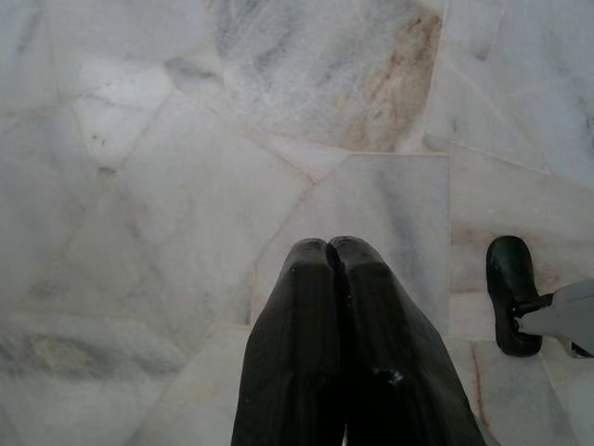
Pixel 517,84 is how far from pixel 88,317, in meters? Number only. 0.886
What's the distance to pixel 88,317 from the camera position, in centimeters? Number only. 70.1
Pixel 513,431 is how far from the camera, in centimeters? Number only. 63.7
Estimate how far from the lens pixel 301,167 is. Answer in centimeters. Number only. 67.0
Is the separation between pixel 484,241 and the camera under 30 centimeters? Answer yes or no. No
